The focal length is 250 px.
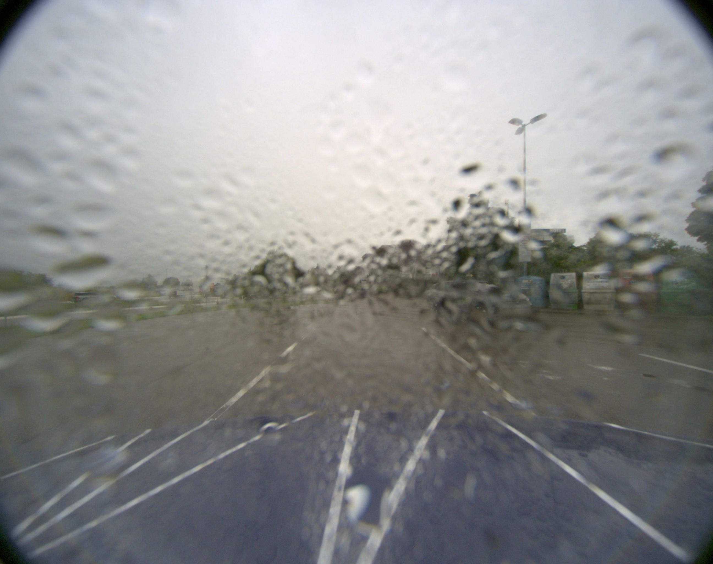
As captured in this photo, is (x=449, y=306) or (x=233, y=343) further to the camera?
(x=449, y=306)

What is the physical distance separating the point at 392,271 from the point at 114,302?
38.1 meters

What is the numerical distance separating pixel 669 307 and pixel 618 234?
150ft

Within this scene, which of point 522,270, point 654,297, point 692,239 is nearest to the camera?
point 654,297

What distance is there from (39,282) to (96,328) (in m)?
54.3

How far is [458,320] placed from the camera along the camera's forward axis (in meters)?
10.6

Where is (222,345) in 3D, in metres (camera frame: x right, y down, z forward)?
(-3.81, 1.71, 7.06)

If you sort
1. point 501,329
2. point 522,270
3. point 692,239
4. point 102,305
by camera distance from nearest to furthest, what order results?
1. point 501,329
2. point 692,239
3. point 102,305
4. point 522,270

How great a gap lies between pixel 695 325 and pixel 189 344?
15786 millimetres

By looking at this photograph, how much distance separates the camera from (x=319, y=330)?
9125mm

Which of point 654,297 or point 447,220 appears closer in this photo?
point 654,297

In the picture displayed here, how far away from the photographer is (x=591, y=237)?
44936 millimetres

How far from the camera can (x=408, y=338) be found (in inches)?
293

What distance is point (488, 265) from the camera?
15771 millimetres

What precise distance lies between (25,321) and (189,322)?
1955cm

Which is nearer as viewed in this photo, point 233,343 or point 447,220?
point 233,343

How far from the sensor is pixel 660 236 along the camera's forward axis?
68390 millimetres

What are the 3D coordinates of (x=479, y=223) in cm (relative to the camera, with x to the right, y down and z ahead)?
(773, -391, 1591)

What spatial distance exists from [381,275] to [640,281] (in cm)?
3671

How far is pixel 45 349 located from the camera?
6.73 meters

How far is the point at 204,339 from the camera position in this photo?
25.7 feet

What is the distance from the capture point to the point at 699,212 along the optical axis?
1156cm

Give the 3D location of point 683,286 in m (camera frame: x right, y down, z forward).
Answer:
(11.67, 0.06, 8.98)
